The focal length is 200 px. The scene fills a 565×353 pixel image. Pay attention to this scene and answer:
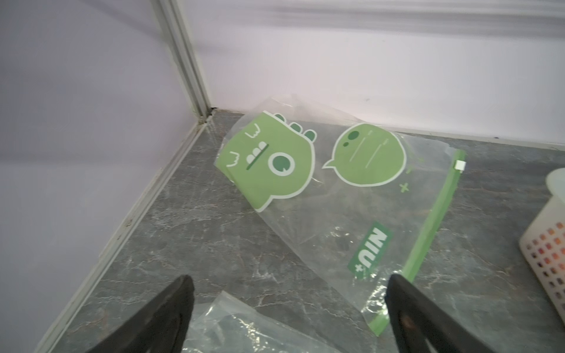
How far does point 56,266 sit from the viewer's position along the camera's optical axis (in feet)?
0.91

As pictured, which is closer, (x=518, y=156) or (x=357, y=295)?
(x=357, y=295)

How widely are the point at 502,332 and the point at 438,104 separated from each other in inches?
14.43

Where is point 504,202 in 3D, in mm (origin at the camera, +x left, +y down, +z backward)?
(-347, 42, -312)

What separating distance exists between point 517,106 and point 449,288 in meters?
0.38

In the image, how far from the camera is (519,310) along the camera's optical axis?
230mm

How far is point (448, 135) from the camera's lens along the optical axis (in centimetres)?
41.2

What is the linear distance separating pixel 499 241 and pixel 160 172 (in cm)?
55.7

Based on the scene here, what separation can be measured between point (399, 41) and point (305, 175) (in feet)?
0.94

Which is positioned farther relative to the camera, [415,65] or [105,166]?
[415,65]

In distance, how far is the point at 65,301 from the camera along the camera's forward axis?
256mm

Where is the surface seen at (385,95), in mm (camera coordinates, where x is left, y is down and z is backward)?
(-216, -157, -426)

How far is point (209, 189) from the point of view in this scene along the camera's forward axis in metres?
0.35

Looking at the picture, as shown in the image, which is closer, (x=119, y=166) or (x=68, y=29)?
(x=68, y=29)

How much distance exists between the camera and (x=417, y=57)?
36.6 centimetres

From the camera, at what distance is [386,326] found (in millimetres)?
227

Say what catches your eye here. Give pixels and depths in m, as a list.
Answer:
- green dino bag [306,171]: 0.316 m

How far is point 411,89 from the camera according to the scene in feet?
1.33
